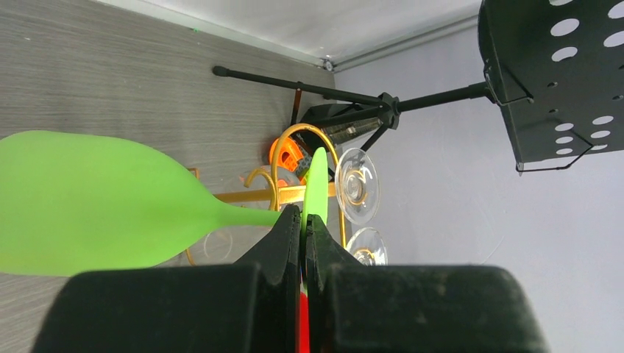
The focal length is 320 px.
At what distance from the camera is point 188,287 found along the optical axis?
33 millimetres

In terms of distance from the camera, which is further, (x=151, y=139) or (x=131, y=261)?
(x=151, y=139)

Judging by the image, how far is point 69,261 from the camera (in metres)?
0.137

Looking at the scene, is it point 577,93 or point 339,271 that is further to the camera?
point 577,93

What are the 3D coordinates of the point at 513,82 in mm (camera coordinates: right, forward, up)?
(250, 391, 117)

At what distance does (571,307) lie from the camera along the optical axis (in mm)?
670

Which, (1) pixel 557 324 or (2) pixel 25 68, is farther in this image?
(1) pixel 557 324

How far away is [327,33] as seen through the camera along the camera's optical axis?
28.76 inches

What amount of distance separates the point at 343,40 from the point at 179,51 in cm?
41.5

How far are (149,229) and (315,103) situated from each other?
28.12 inches

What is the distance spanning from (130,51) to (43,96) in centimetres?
13.7

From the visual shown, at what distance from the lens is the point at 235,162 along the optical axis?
61.0 cm

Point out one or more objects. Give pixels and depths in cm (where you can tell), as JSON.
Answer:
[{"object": "music stand", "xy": [515, 45], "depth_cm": 34.0}, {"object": "green wine glass", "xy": [96, 202]}]

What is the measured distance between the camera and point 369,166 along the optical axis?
0.299 m

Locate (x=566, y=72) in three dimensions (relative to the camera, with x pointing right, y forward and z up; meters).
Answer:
(0.300, 0.372, 0.124)

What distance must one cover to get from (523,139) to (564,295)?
16.54 inches

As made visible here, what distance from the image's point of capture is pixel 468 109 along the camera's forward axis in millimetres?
750

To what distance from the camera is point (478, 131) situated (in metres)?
0.740
